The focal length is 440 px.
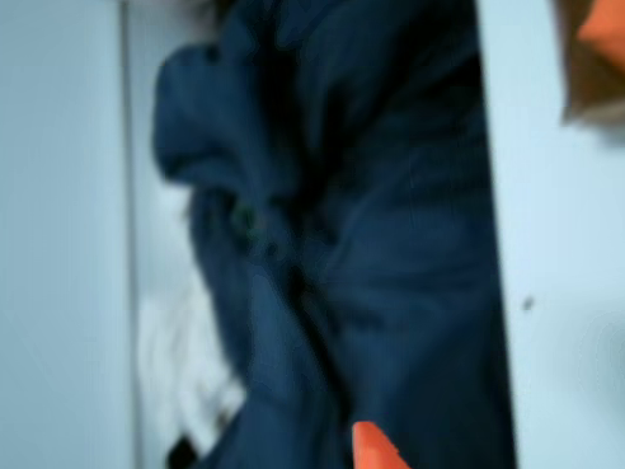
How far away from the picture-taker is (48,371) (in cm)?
103.8

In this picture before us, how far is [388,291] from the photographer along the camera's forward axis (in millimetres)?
493

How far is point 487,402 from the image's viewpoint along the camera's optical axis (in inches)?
17.39

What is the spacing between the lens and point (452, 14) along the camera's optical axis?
1.469 ft

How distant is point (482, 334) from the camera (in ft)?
1.427

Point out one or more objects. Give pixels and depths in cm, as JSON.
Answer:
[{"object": "pale table", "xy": [620, 323], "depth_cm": 28.0}, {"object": "box", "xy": [576, 69], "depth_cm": 20.1}]

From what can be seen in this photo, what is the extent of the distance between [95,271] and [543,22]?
41.88 inches

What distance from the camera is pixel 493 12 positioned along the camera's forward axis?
349mm

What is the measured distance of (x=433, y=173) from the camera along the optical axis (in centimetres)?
45.3

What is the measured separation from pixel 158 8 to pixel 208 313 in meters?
0.673

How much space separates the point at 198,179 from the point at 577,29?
645 mm

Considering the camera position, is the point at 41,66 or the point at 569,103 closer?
the point at 569,103

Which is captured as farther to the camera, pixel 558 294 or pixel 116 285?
pixel 116 285

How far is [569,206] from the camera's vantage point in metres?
0.306

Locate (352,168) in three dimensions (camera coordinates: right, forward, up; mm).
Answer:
(51, 554, 84)

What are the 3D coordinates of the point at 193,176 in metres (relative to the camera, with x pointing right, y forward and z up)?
(-0.206, 0.768, 0.102)

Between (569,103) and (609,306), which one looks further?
(609,306)

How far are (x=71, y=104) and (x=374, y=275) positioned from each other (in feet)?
3.071
